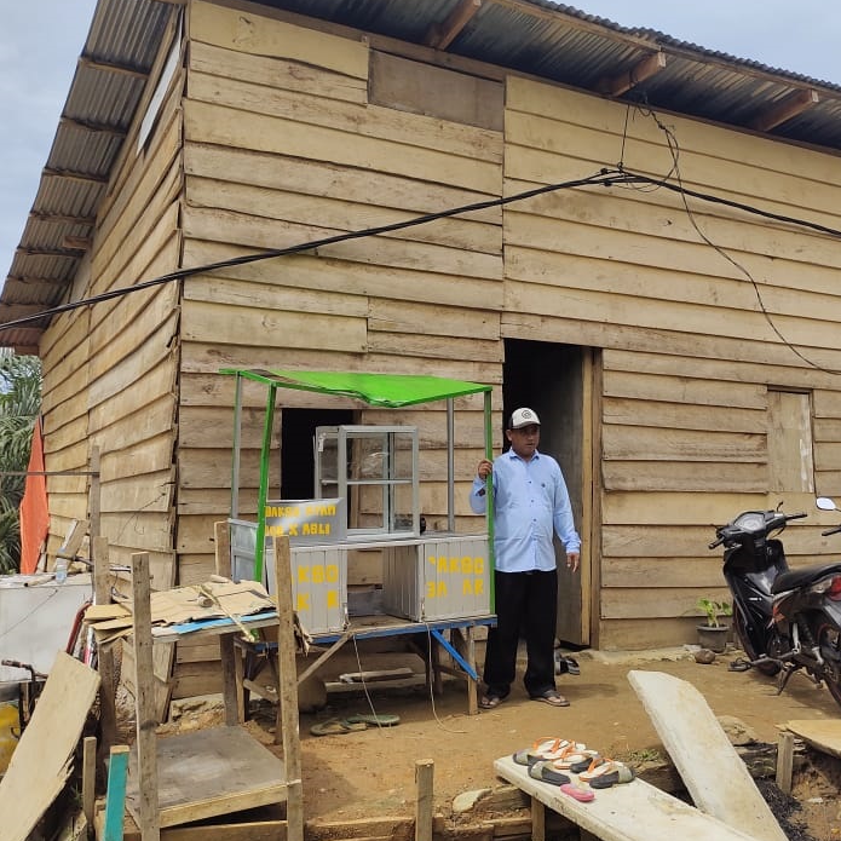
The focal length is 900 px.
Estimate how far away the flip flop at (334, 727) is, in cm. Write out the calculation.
Endpoints: (309, 731), (366, 724)
True span: about 35.9 cm
Span in the image = sqrt((366 - 309)^2 + (731 - 724)^2) = 57 px
Depth = focal length * true span / span in the image = 900 * 35.9 / 57 = 566.8 cm
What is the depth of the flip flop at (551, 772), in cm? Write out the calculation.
Endpoints: (527, 768), (571, 781)
True span: about 22.3 cm
Span in the image = sqrt((571 - 527)^2 + (781 - 768)^2) = 46 px
Depth = focal length * true span / span in the image = 900 * 22.3 / 46 = 436.3 cm
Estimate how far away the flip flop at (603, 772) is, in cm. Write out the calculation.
Endpoints: (579, 781), (631, 769)
True span: about 26.7 cm
Span in the image = sqrt((631 - 579)^2 + (781 - 769)^2) = 53 px
Depth = focal length * true span / span in the image = 900 * 26.7 / 53 = 453.4 cm
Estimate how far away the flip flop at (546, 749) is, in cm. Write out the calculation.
Endpoints: (512, 758), (573, 742)
True span: about 33.2 cm
Span in the image = sqrt((573 - 512)^2 + (758 - 742)^2) = 63 px
Depth = focal length * true span / span in the image = 900 * 33.2 / 63 = 474.3 cm
